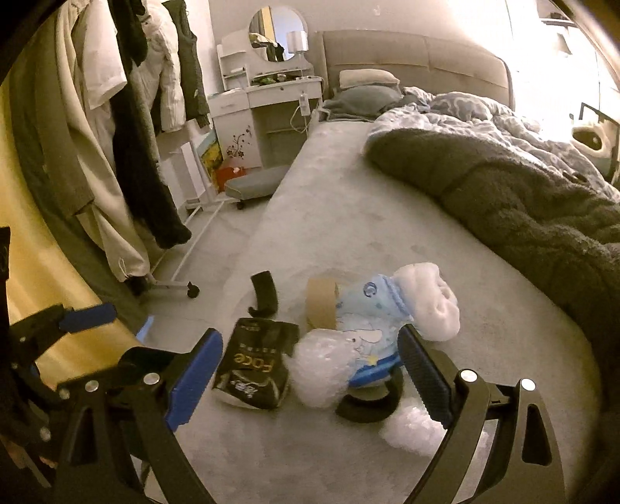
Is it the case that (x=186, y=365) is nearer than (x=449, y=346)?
Yes

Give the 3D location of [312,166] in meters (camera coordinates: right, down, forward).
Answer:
(0.005, -0.207, 0.496)

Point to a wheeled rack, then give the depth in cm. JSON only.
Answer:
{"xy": [192, 290], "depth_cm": 81.9}

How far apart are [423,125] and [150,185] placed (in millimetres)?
884

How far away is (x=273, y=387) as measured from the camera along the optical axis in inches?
5.59

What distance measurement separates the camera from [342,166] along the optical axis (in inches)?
18.39

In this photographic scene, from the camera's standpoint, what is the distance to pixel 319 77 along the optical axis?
45.82 inches

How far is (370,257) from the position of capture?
0.837ft

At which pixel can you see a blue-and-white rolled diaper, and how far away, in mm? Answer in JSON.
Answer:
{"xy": [391, 318], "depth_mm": 153}

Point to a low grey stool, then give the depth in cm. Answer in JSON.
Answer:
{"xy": [256, 184], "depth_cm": 128.0}

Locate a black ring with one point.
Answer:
(368,403)

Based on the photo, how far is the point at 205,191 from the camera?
4.463 feet

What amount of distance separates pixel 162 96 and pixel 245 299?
97.2 centimetres

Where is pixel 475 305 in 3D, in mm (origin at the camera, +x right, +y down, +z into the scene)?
(159, 42, 185)

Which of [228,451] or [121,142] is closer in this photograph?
[228,451]

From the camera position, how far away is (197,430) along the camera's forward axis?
13.4cm

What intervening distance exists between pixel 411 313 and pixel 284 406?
0.111 meters

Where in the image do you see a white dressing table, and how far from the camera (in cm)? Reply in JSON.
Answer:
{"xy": [267, 101], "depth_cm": 126.3}

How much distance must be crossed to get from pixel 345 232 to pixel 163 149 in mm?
1116

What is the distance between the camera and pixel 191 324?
0.740m

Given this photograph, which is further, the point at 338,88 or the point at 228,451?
the point at 338,88

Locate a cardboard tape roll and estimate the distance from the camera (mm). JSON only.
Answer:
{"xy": [321, 306], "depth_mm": 166}

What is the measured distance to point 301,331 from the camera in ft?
0.648
